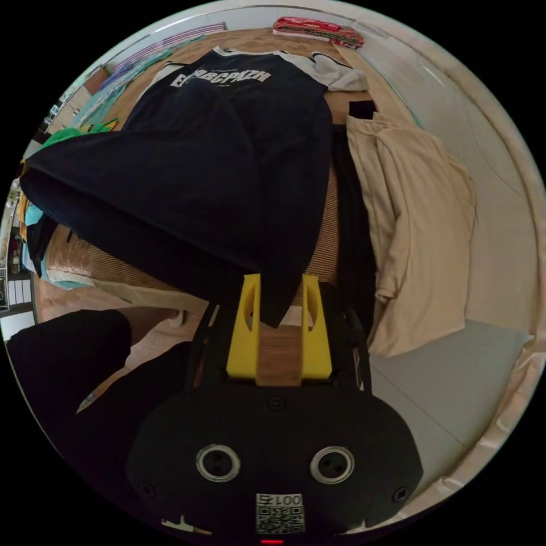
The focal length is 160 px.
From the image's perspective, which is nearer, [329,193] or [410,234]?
[410,234]

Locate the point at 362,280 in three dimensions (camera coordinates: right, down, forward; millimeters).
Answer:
(120, 2, 203)

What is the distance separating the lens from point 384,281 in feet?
0.523

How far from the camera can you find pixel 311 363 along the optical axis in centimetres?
6.4

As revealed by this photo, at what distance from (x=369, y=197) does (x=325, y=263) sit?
12.1 centimetres

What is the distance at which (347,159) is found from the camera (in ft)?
0.684

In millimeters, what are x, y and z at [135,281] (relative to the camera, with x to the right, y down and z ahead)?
(-218, 4, 195)

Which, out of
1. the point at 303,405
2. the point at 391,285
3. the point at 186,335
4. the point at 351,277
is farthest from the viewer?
the point at 186,335

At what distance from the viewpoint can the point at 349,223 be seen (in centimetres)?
21.7

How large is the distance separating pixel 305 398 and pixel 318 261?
0.660 feet

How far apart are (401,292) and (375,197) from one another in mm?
135

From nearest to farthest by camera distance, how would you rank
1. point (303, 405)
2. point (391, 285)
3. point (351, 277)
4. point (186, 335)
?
point (303, 405) → point (391, 285) → point (351, 277) → point (186, 335)

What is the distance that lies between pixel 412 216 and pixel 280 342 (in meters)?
0.929

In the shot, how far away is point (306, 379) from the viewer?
6.0cm

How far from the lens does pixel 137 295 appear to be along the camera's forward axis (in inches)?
8.02

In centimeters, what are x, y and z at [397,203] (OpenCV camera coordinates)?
(16.3, -10.0, 16.4)

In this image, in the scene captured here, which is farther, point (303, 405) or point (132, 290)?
point (132, 290)

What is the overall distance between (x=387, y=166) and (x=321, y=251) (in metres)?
0.174

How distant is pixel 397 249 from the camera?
0.513 ft

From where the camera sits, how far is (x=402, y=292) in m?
0.151

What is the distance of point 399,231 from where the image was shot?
0.157m

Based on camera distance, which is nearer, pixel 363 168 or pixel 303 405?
pixel 303 405

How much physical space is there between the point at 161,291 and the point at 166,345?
911 mm
